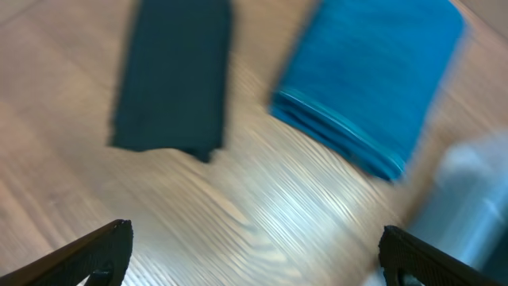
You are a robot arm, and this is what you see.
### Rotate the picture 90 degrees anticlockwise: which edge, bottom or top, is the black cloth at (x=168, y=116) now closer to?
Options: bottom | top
bottom

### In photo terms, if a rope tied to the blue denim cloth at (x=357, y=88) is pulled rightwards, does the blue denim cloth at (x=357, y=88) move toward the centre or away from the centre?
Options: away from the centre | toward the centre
away from the centre

